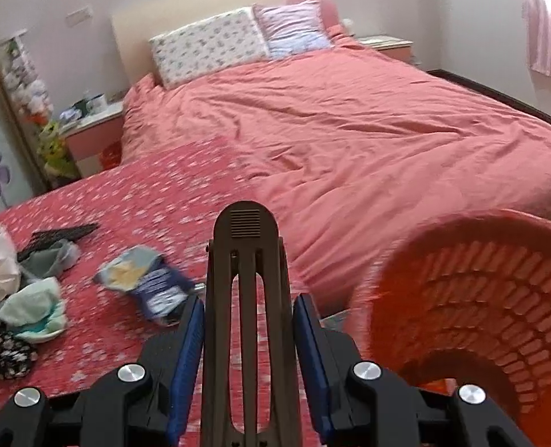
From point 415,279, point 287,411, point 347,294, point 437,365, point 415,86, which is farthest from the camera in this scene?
point 415,86

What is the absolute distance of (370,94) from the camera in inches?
51.79

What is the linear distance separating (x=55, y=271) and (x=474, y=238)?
43.2 cm

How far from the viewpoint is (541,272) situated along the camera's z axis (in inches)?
11.58

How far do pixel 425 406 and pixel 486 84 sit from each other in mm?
3059

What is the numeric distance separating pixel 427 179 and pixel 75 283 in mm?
756

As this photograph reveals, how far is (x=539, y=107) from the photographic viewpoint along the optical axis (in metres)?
1.915

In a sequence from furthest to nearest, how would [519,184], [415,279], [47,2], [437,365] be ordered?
[47,2] > [519,184] > [437,365] > [415,279]

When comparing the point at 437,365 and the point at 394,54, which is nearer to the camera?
the point at 437,365

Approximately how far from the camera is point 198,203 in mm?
390

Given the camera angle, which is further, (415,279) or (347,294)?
(347,294)

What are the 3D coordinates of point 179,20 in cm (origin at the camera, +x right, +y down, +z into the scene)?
(-57.3, -124.9, 185.2)

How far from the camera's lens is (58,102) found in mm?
1911

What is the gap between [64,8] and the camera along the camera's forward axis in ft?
5.285

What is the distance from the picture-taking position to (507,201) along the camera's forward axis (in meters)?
0.694

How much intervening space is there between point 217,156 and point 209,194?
10.0 cm

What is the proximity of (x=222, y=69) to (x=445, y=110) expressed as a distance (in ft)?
4.264

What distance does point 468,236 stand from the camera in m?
0.317

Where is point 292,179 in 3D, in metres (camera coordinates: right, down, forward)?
(0.041, -0.107, 0.862)

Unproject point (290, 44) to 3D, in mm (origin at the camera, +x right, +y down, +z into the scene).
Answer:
(105, -1099, 1969)

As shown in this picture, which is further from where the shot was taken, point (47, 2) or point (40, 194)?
point (40, 194)

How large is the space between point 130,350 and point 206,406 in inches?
7.29

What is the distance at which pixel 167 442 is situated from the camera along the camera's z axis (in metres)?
0.061
